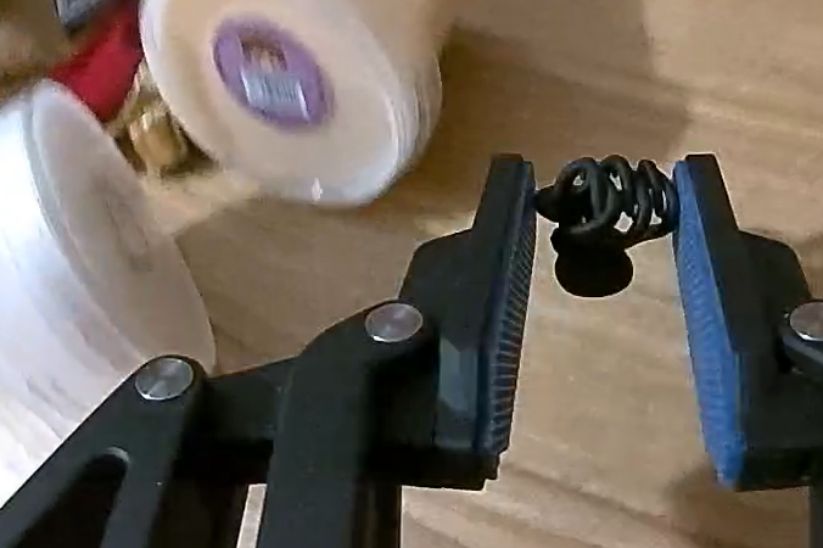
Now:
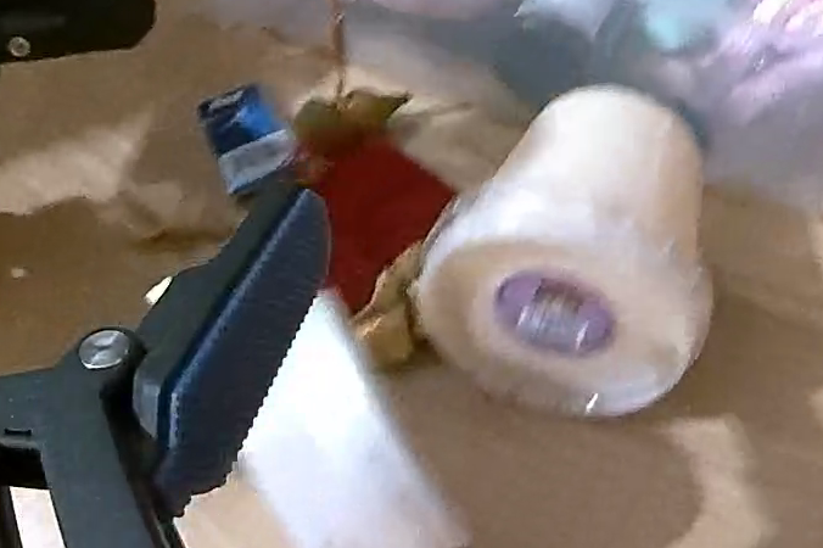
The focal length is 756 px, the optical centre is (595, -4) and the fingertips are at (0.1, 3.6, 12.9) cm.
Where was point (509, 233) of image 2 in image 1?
out of view
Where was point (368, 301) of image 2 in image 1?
[128, 99]
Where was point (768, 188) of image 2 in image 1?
out of view
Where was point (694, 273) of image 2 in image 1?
[399, 9]
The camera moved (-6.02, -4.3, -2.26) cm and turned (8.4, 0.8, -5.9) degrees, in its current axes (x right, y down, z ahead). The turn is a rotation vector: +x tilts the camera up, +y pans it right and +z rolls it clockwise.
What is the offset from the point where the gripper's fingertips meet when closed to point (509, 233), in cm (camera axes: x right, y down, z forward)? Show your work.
Same point in image 1: out of view, so can't triangulate
Estimated depth ≈ 15.0 cm
Right of the camera ≈ -1.8 cm
Down from the camera ≈ 4.9 cm
Offset = (right, down, depth) − fingertips = (-1.8, 4.9, 15.0) − (0.1, 3.6, 12.9) = (-1.9, 1.3, 2.1) cm
Between the fingers? no
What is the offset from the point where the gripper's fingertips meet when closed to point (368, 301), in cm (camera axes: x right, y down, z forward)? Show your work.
Same point in image 1: (128, 99)
Lens distortion: too large to triangulate
Estimated depth ≈ 17.5 cm
Right of the camera ≈ -5.8 cm
Down from the camera ≈ 7.8 cm
Offset = (right, down, depth) − fingertips = (-5.8, 7.8, 17.5) − (0.1, 3.6, 12.9) = (-5.9, 4.2, 4.6) cm
Between the fingers? no
